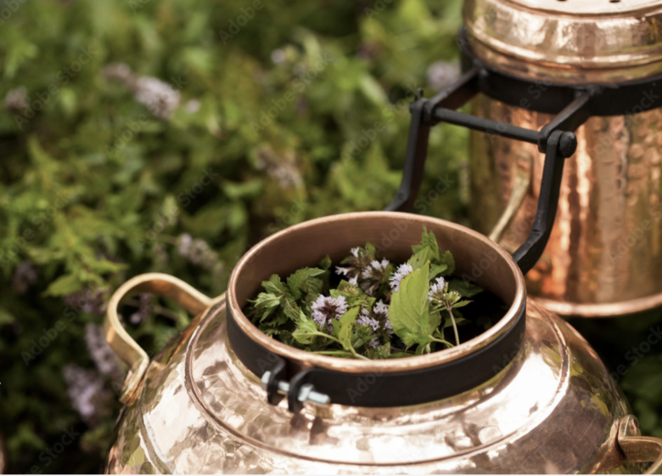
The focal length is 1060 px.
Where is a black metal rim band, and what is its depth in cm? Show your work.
Location: (382, 382)
Endpoints: (252, 371), (514, 356)
Size in pixels = sqrt((514 - 252)^2 + (371 - 356)^2) = 262 px
Actual size ≈ 16.9 cm
Distance from the camera = focal length * actual size / size in pixels = 1060 * 16.9 / 262 = 68.4 cm
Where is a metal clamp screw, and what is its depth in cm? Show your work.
Location: (303, 391)
Endpoints: (261, 379), (330, 402)
Size in pixels = sqrt((330 - 261)^2 + (402 - 379)^2) = 73 px
Actual size ≈ 4.6 cm
Distance from the camera = focal length * actual size / size in pixels = 1060 * 4.6 / 73 = 66.8 cm
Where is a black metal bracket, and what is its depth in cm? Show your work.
Location: (543, 139)
Endpoints: (411, 124), (562, 172)
Size in pixels = sqrt((562 - 411)^2 + (172 - 124)^2) = 158 px
Actual size ≈ 13.2 cm
Distance from the camera = focal length * actual size / size in pixels = 1060 * 13.2 / 158 = 88.6 cm
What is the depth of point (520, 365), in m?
0.730
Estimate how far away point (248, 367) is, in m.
0.726
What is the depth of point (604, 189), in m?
0.969
